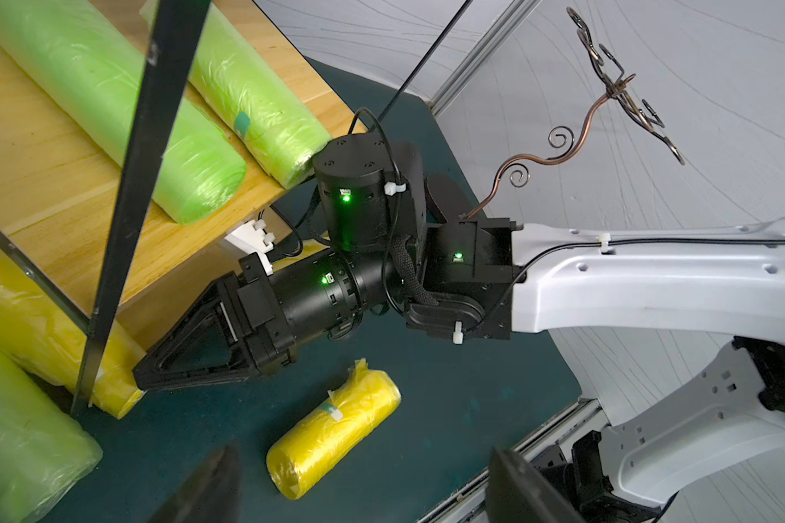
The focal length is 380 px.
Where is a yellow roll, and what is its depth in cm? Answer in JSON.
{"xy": [311, 449], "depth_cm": 32.3}
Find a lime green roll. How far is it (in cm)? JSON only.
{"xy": [16, 449], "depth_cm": 22.1}
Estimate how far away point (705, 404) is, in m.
0.324
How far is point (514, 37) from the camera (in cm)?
84.7
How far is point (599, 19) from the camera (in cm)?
71.3
